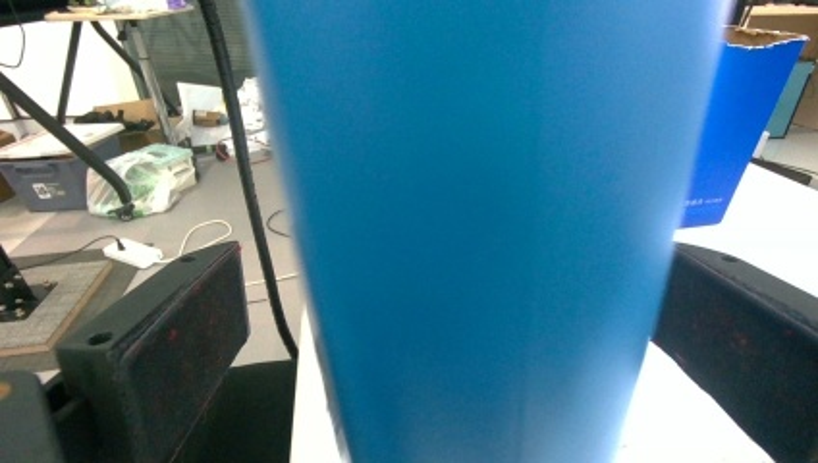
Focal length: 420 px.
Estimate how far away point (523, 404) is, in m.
0.07
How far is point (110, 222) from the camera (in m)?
2.04
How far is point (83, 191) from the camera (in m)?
2.11
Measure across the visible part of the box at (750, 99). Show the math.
Actual size ~ 15.8 cm
Edge pixels: (722, 216), (767, 31)
Apparent size = sqrt((767 - 722)**2 + (216 - 31)**2) = 190 px
